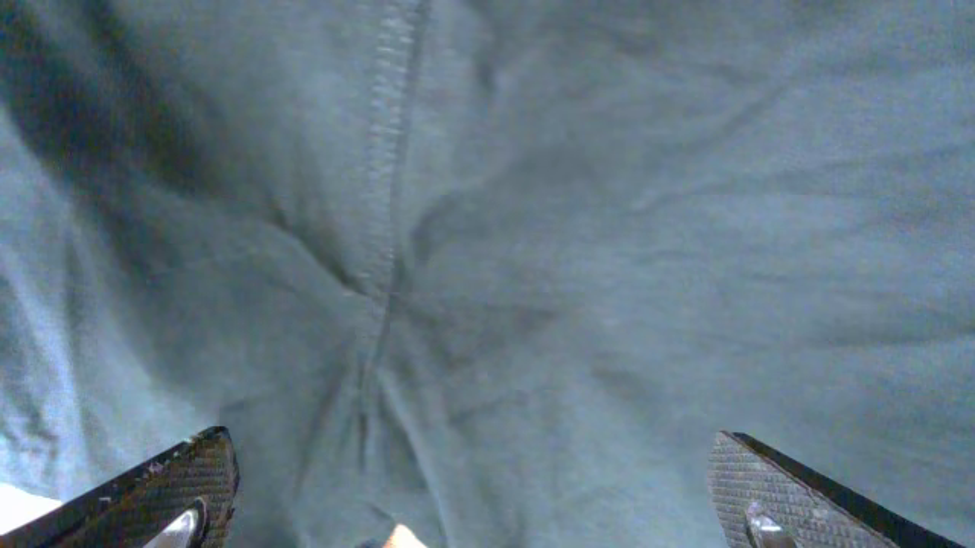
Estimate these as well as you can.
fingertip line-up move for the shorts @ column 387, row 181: Left by 3.3 cm, then up by 2.9 cm.
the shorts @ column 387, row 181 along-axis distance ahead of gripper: 9.5 cm.
